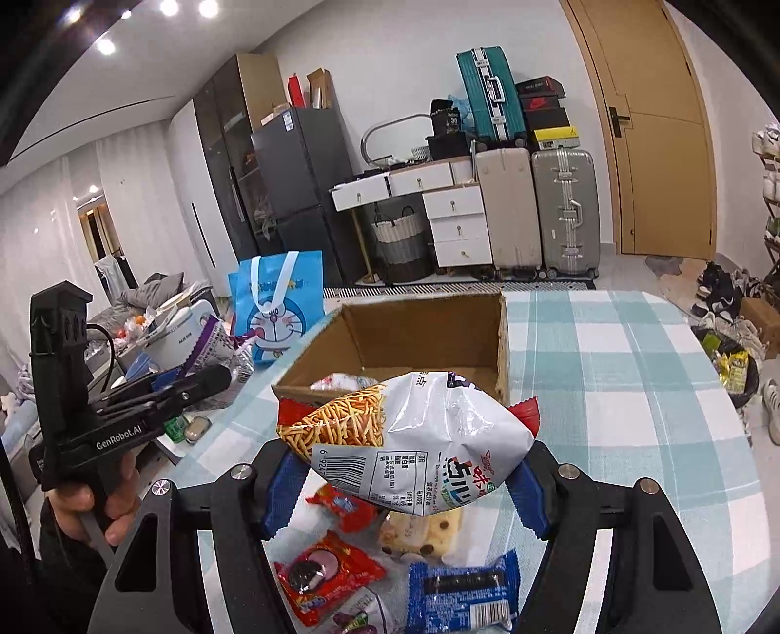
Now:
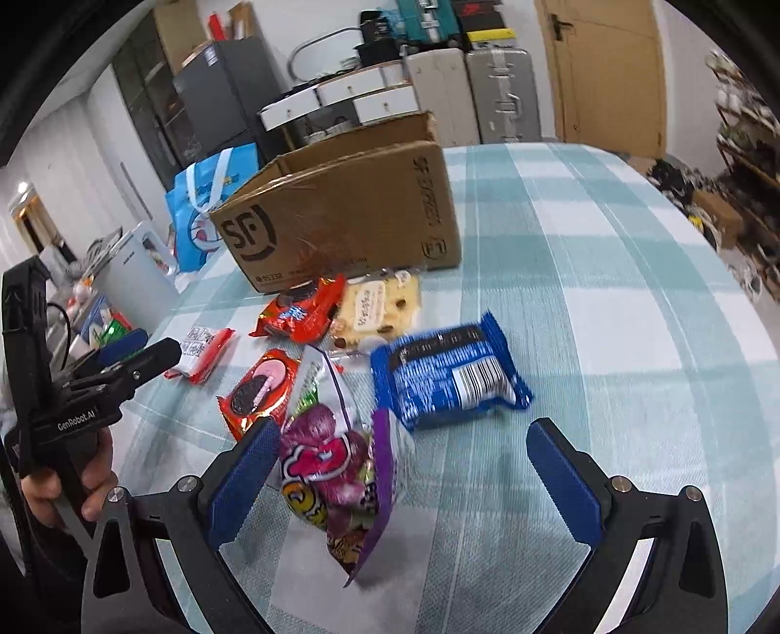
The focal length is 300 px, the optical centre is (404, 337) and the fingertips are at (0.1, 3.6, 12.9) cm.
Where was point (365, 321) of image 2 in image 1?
[410, 534]
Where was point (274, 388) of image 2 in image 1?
[327, 579]
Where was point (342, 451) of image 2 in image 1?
out of view
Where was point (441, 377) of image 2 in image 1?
[461, 609]
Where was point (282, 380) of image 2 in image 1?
[334, 574]
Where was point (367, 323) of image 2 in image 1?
[412, 536]
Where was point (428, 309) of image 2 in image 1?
[466, 531]
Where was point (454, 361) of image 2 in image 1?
[474, 598]
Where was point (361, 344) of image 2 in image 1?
[404, 557]
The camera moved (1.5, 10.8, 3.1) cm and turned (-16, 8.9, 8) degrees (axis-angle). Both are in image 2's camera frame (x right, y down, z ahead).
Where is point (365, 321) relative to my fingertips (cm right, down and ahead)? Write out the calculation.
Match in image 1: (410, 534)
Lens distortion: too large to triangulate
Depth ≈ 20.9 cm
Right of the camera = (x − centre x) × depth ÷ focal length = (365 − 404) × 20.9 ÷ 300 = -2.7 cm
Down from the camera = (y − centre y) × depth ÷ focal length = (321 − 337) × 20.9 ÷ 300 = -1.1 cm
Offset = (right, down, depth) − fingertips = (-2.7, -1.1, 20.9) − (0.1, 3.6, 12.9) = (-2.8, -4.7, 8.0) cm
Between the fingers? no
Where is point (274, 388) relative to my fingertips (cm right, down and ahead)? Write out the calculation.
Match in image 1: (327, 579)
Lens distortion: too large to triangulate
Depth ≈ 17.1 cm
Right of the camera ≈ -8.0 cm
Down from the camera ≈ 3.1 cm
Offset = (right, down, depth) − fingertips = (-8.0, 3.1, 17.1) − (0.1, 3.6, 12.9) = (-8.1, -0.5, 4.2) cm
Between the fingers? no
